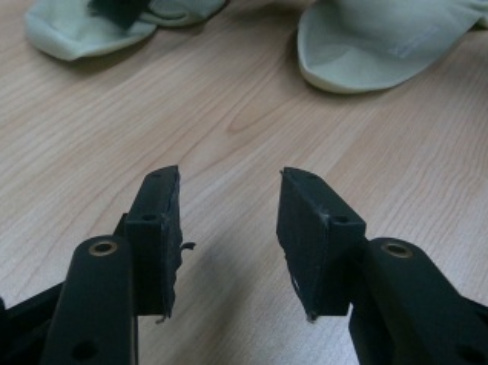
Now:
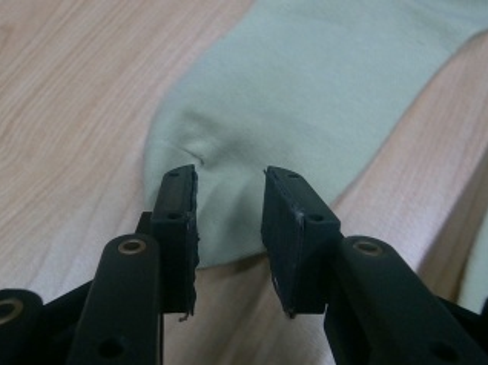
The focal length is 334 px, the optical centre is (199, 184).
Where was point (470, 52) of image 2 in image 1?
out of view
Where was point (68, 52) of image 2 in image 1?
out of view
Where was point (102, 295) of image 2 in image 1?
on the gripper
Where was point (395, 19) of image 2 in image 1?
out of view
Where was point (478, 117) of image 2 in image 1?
out of view
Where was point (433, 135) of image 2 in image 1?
out of view
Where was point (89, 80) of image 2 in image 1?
out of view
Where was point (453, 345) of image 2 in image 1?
on the gripper
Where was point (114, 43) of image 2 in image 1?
out of view
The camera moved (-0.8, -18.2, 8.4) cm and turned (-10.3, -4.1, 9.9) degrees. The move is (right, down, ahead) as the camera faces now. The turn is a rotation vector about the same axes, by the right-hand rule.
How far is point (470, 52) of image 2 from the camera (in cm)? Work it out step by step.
In image 1: out of view, so can't triangulate
Estimated depth ≈ 13.3 cm
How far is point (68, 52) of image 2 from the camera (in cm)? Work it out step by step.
In image 1: out of view, so can't triangulate
Estimated depth ≈ 15.1 cm
